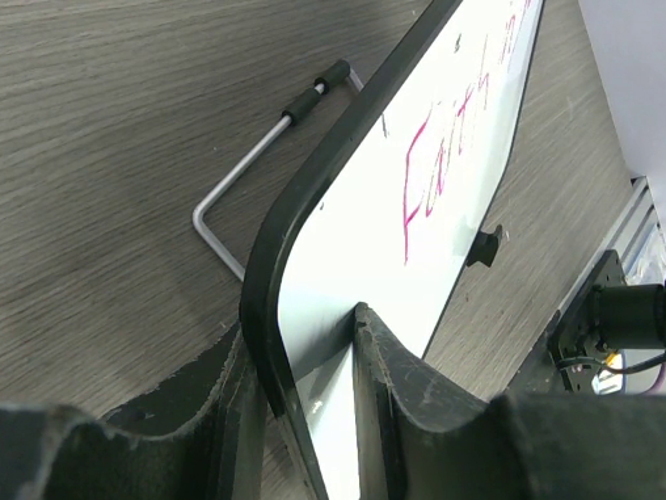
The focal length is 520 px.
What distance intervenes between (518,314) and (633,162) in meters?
0.41

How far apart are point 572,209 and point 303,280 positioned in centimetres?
51.2

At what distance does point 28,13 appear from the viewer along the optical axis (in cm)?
19.8

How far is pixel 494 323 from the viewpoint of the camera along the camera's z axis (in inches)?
16.02

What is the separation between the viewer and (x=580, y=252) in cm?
54.3

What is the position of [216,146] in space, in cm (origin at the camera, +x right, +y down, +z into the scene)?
(-5.7, -5.1, 25.1)

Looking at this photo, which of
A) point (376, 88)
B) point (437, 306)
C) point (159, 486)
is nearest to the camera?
point (159, 486)

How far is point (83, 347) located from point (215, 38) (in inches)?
6.37

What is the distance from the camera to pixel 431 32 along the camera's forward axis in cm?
13.1

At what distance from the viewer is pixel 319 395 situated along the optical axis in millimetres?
138

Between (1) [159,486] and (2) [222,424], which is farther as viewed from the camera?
(2) [222,424]

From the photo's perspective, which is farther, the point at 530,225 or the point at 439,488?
the point at 530,225

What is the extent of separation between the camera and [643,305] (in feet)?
1.58

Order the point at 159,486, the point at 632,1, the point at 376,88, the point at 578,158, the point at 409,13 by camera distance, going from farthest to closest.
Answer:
the point at 632,1
the point at 578,158
the point at 409,13
the point at 376,88
the point at 159,486

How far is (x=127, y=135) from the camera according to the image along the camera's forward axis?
8.64 inches

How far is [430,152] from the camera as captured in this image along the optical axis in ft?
0.55

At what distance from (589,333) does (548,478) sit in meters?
0.53

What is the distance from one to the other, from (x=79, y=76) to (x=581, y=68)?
0.59m

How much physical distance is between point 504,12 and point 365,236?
5.22 inches

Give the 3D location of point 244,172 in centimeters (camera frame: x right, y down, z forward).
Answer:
(-4.5, -3.9, 26.0)

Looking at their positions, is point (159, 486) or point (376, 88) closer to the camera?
point (159, 486)

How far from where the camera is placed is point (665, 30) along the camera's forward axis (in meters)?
0.62

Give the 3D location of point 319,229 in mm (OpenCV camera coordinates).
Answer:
(-3, -4, 102)
